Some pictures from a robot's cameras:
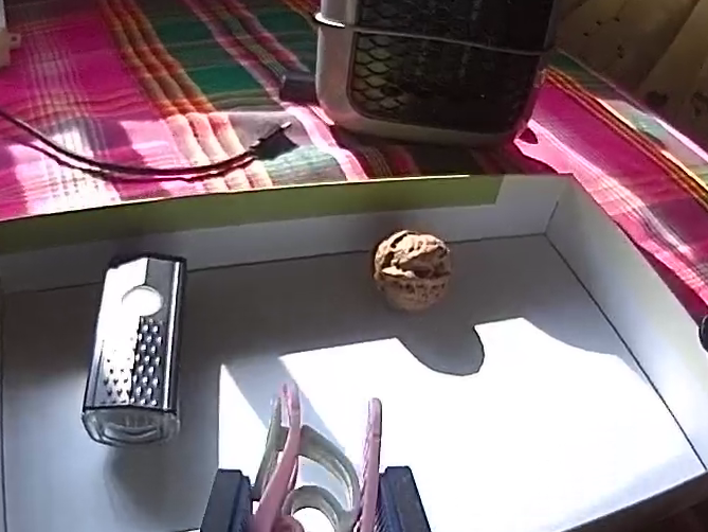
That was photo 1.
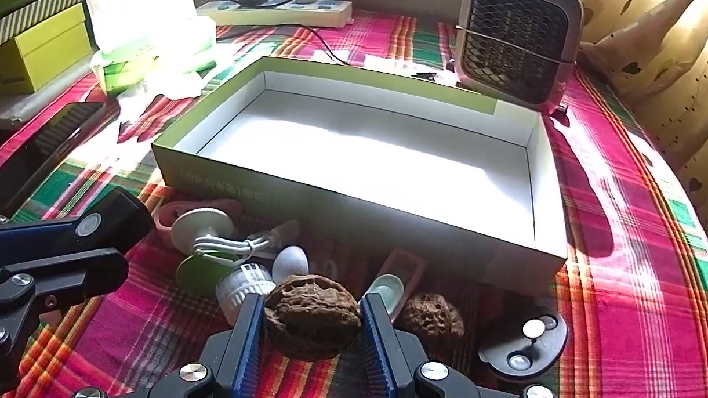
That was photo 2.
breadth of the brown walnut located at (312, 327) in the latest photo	0.028 meters
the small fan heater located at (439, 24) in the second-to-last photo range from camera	0.276 meters
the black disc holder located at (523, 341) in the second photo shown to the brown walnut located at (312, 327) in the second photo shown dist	0.101 meters
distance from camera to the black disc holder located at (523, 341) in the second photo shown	0.130 meters
